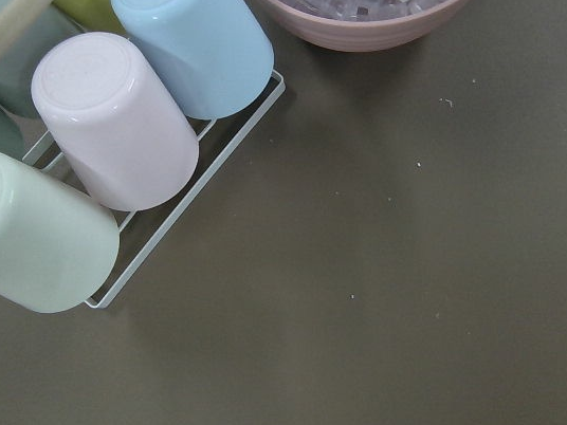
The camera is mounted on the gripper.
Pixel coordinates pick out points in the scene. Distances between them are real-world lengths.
Straight-line distance, the spot at (16, 306) to the spot at (398, 232): 0.31m.
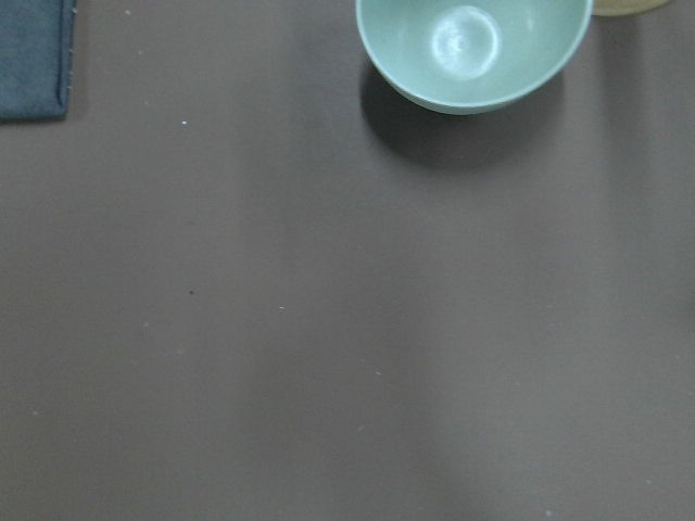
Straight-line distance, the spot at (364, 413) to the spot at (531, 313): 0.13m.
